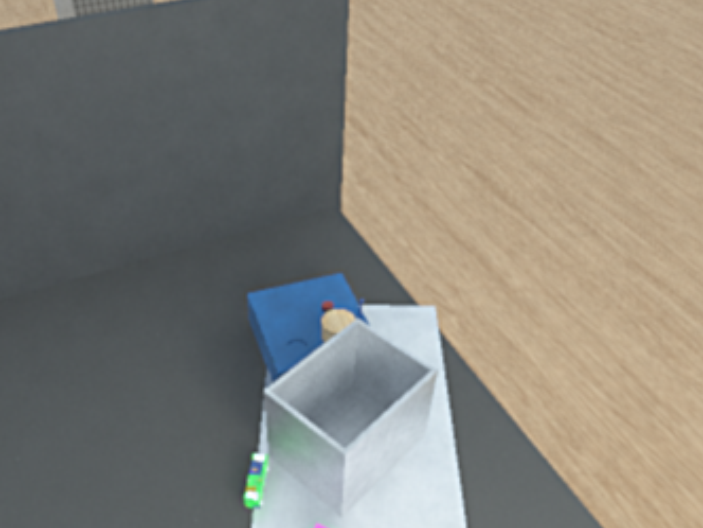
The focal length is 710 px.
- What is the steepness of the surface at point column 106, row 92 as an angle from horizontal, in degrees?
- About 90°.
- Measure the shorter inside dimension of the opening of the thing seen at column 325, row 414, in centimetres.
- About 14cm.
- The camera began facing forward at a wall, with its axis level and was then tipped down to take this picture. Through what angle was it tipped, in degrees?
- About 40°.
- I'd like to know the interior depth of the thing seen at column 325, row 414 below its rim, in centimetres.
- About 15cm.
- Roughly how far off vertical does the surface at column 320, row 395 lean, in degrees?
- About 0°.
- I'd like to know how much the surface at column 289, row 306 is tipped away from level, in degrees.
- About 0°.
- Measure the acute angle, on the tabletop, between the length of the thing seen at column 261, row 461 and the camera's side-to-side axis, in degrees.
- About 86°.
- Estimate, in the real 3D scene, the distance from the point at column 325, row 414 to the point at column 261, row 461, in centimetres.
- About 14cm.
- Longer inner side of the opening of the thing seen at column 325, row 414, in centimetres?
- About 18cm.
